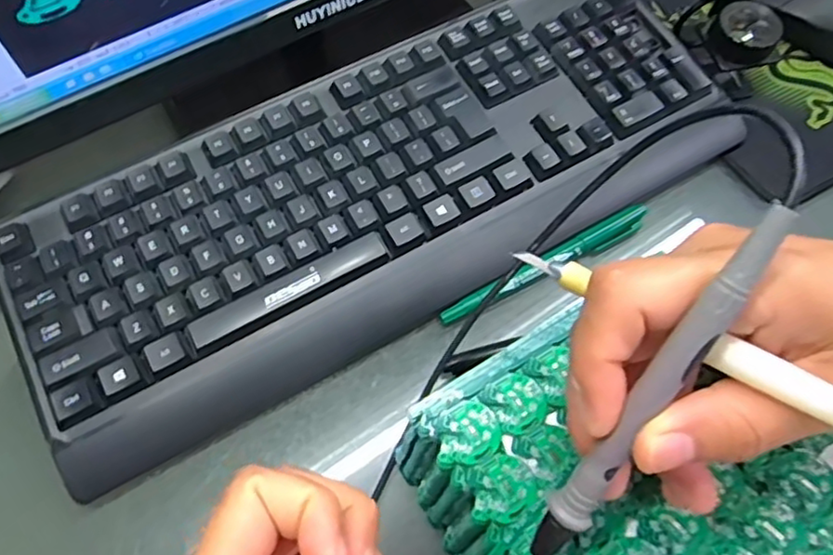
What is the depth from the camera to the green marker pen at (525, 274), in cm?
36.6
